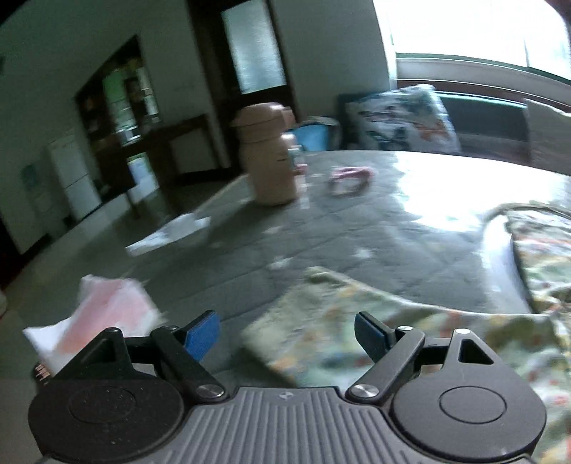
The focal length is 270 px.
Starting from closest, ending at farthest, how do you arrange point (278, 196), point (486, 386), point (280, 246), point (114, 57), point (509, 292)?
point (486, 386) < point (509, 292) < point (280, 246) < point (278, 196) < point (114, 57)

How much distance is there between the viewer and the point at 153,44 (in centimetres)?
190.0

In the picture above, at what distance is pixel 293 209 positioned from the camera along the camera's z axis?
37.9cm

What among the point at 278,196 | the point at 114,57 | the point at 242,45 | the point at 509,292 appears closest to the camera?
the point at 509,292

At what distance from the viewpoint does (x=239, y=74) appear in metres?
2.163

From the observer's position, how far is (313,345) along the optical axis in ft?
0.618

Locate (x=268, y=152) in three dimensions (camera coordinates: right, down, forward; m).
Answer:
(-0.028, -0.138, 0.357)

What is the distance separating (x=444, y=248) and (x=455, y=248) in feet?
0.041

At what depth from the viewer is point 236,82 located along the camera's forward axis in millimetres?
2215

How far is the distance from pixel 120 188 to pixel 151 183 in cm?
69.8

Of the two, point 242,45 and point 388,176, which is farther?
point 242,45

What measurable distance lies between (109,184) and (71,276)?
2194 mm

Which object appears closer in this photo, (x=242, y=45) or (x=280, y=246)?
(x=280, y=246)

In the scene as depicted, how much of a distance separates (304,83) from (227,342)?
6.758 feet

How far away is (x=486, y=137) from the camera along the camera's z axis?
1.236 metres

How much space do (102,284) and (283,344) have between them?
18.5 centimetres

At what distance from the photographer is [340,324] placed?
199 mm

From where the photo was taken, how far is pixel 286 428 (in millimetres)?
48

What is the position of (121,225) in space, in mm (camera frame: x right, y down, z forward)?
(-1885, -286, 2562)

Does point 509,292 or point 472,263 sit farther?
point 472,263

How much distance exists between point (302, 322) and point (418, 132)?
4.836ft

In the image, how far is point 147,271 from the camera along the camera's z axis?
0.329 m

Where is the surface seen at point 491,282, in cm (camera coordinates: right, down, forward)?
(19.2, 3.0, 19.4)
